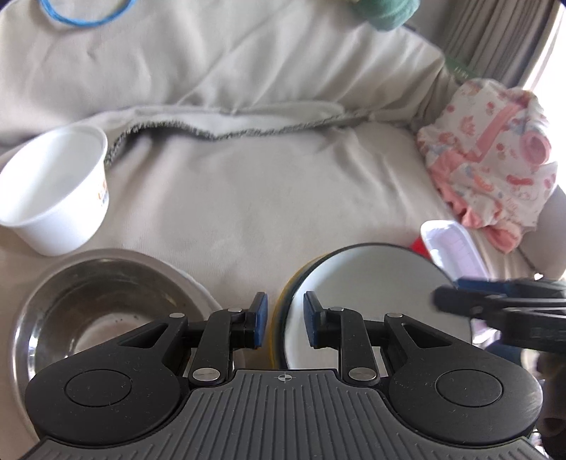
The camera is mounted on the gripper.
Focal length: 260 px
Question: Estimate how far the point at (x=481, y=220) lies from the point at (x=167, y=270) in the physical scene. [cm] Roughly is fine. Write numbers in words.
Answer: fifty-four centimetres

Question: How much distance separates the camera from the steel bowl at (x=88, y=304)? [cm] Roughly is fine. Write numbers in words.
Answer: sixteen centimetres

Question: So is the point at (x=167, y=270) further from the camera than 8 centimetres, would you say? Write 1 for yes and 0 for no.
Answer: 1

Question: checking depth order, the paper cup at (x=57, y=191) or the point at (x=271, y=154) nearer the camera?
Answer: the paper cup at (x=57, y=191)

